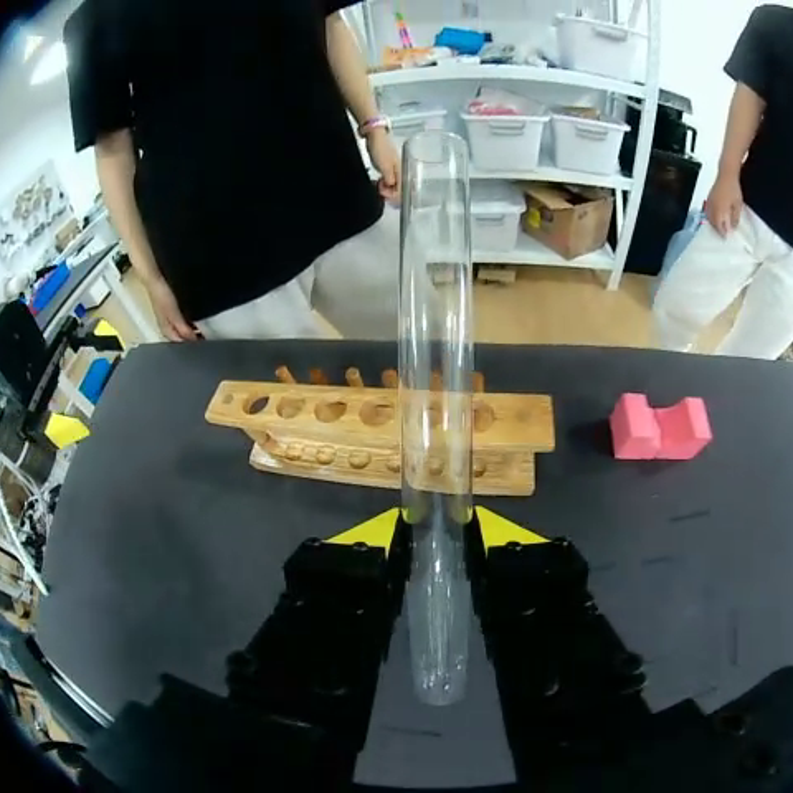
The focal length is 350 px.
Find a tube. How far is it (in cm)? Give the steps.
Position in the image: (433, 222)
Edge pixels: (400, 418), (471, 418)
Span in the image = 471 - 400 = 71 px
Actual span ≈ 2.1 cm
Depth = focal length × actual span / span in the image = 350 × 2.1 / 71 = 10.4 cm
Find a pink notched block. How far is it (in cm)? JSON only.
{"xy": [646, 433], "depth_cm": 23.8}
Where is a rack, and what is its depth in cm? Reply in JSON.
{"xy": [529, 248], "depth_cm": 147.9}
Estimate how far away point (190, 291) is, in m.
0.39
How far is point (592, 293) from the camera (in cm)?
153.5
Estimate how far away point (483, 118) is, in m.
0.91
